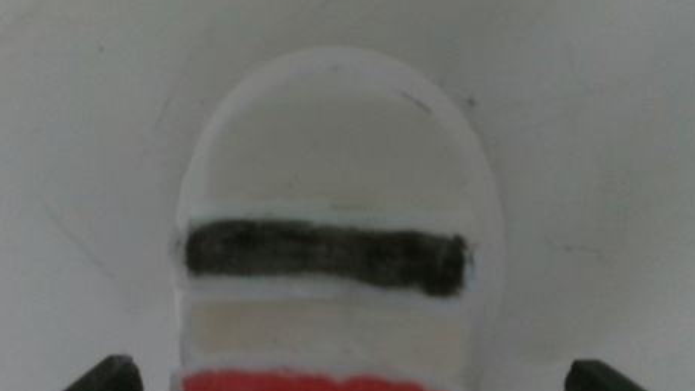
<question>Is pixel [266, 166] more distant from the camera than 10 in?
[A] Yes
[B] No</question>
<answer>B</answer>
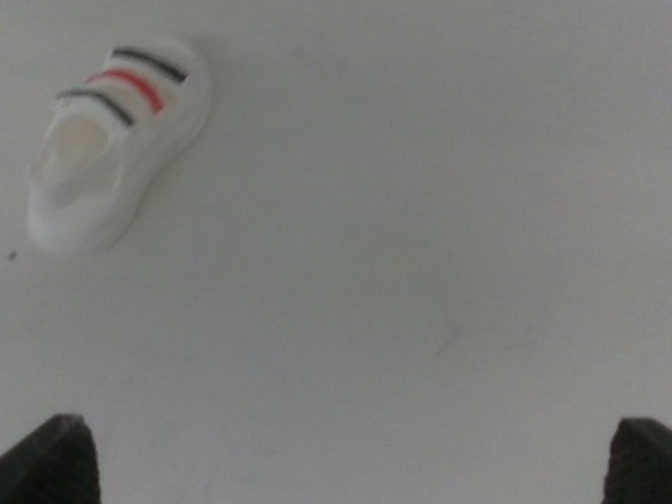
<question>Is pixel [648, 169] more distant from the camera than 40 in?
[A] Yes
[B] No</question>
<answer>B</answer>
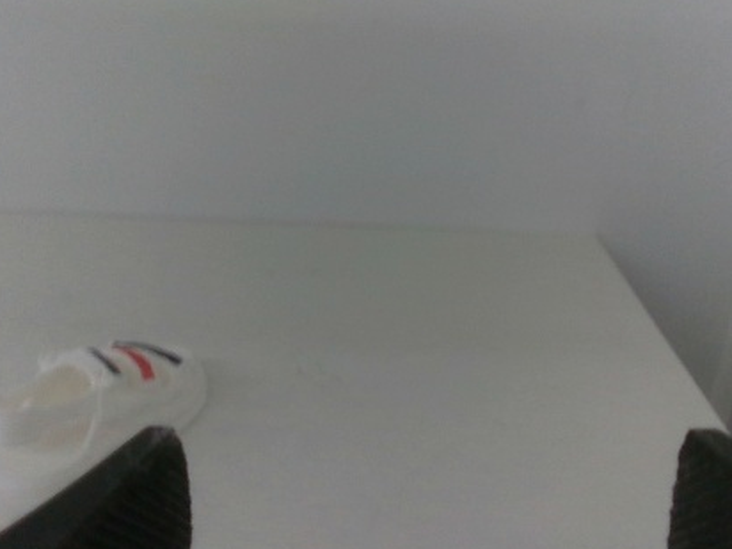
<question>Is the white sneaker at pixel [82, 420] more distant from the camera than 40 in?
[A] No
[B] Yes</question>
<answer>A</answer>
